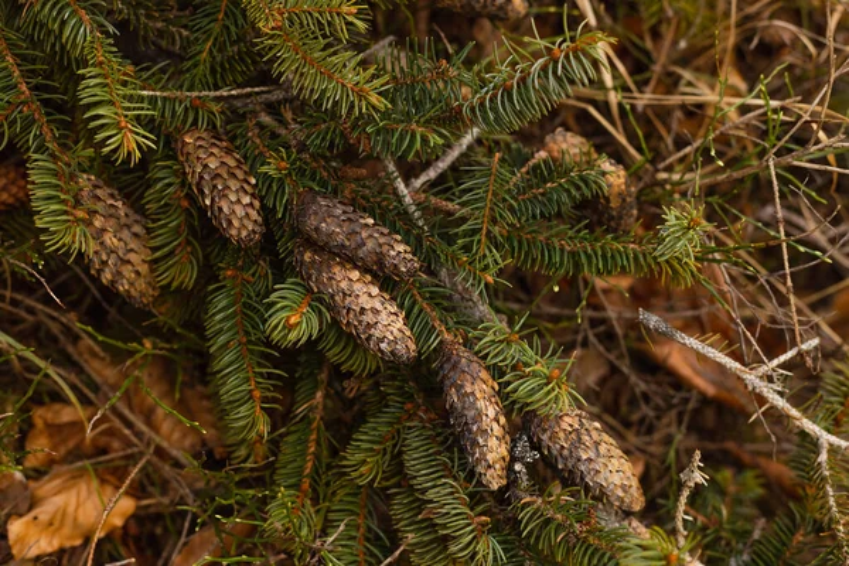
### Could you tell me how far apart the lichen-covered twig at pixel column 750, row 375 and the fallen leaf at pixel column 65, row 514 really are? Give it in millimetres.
Around 418 mm.

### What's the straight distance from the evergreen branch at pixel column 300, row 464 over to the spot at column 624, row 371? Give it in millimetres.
It comes to 248 mm.

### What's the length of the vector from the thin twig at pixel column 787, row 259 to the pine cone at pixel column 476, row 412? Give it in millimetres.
It's about 226 mm.

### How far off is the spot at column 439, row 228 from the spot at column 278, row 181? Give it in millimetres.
Estimated: 99 mm.

